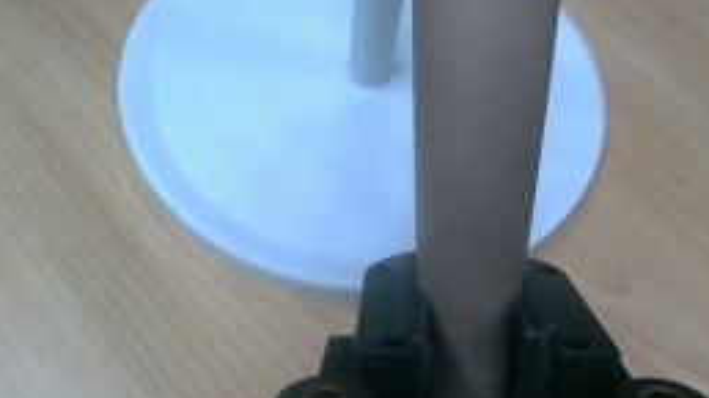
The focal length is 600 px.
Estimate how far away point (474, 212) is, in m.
0.07
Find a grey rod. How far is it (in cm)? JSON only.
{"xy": [377, 1], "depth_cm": 22.5}
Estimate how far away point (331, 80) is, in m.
0.26
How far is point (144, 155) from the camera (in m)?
0.23
